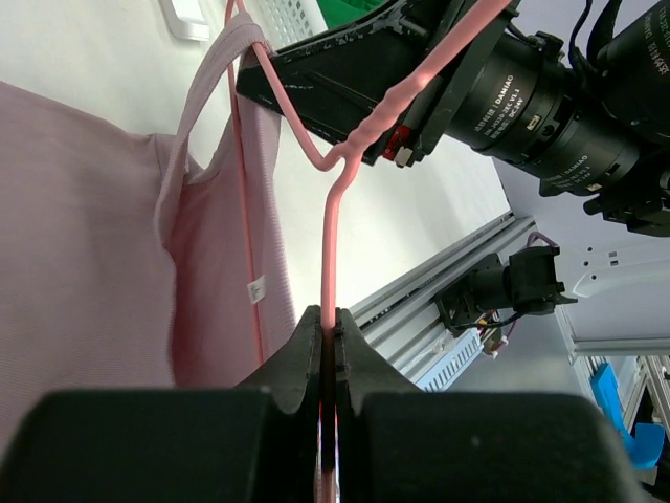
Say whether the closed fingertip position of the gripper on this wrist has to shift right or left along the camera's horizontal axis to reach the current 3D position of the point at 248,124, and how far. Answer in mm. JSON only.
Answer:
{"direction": "left", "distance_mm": 44}

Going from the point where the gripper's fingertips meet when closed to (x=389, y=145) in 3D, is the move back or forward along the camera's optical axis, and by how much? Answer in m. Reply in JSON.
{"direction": "forward", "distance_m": 0.054}

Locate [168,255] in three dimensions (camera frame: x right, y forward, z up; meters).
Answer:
(-0.141, 0.339, 0.000)

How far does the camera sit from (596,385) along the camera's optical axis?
881 millimetres

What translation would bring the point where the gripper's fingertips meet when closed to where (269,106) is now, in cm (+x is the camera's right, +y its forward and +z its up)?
(-3.2, 5.5, 9.4)

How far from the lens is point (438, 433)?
0.03 metres

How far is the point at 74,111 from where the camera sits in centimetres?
32.2

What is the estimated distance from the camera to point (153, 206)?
34.9 cm

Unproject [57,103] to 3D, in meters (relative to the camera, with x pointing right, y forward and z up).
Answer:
(-0.218, 0.315, 0.119)

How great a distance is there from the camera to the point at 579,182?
0.22 metres

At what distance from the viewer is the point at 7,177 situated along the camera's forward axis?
28.6cm

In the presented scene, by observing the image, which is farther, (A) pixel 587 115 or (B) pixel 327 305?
(A) pixel 587 115

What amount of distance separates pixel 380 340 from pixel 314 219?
6.50 inches

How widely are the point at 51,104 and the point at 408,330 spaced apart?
43.8 centimetres

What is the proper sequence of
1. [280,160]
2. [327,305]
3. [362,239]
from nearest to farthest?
[327,305]
[280,160]
[362,239]

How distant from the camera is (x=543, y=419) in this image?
32mm

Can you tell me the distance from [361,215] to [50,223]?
32.8 centimetres

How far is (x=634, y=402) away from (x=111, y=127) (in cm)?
125.9

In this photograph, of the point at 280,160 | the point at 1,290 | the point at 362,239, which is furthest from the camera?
the point at 362,239

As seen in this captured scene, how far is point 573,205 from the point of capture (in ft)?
2.60

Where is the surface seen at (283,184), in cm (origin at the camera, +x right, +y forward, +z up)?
(-5.8, 44.5, 7.7)

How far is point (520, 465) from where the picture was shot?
0.03 metres

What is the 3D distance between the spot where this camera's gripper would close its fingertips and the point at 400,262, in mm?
409

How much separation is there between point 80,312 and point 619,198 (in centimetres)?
36.7

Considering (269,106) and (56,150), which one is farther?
(56,150)

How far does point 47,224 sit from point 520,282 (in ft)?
1.73

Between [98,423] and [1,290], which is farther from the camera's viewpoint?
[1,290]
